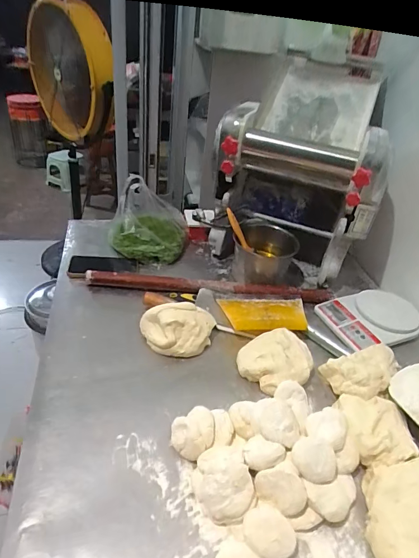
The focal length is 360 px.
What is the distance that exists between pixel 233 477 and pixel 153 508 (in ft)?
0.380

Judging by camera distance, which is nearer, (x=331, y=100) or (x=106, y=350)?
(x=106, y=350)

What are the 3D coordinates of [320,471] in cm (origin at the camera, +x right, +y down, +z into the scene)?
(14.7, 25.6, 48.2)

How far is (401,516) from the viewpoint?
457 mm

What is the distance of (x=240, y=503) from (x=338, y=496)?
13.7 cm

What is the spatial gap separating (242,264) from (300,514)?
1.717 feet

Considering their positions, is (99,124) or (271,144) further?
(99,124)

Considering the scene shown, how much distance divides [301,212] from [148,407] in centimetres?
61.6

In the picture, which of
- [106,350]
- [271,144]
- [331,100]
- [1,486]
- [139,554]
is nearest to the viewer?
[139,554]

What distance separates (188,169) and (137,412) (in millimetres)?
1533

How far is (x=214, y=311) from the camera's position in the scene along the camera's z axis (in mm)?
776

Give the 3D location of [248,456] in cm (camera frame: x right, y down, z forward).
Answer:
(5.4, 24.6, 50.4)

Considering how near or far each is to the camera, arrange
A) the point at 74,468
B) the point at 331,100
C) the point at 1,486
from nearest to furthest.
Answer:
the point at 74,468 → the point at 331,100 → the point at 1,486

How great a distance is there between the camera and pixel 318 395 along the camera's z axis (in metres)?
0.652

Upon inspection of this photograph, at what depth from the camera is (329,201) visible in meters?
0.913

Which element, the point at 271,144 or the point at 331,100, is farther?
the point at 331,100

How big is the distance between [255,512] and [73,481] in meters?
0.246

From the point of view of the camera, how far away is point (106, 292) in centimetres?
82.2

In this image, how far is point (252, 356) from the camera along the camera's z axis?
65.7 cm

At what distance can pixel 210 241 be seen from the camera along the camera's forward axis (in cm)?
95.7

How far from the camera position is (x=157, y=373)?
0.651m

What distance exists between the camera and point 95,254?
92.4 cm

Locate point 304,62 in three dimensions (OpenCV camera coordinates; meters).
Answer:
(0.246, -0.558, 0.938)
